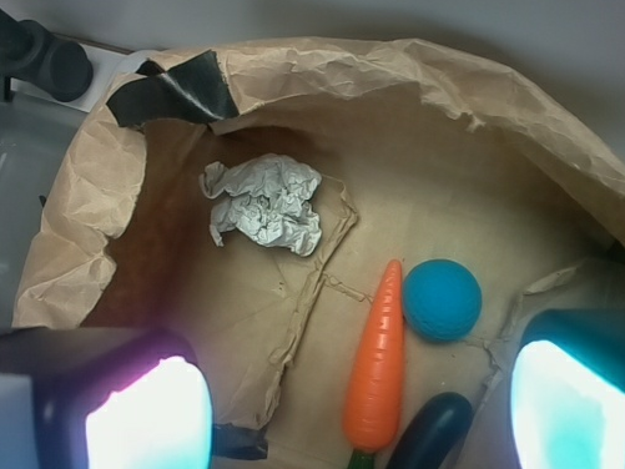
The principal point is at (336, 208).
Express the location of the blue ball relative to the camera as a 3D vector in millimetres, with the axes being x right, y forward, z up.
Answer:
(51, 200, -40)
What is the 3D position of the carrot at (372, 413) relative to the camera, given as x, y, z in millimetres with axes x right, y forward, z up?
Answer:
(18, 203, -103)
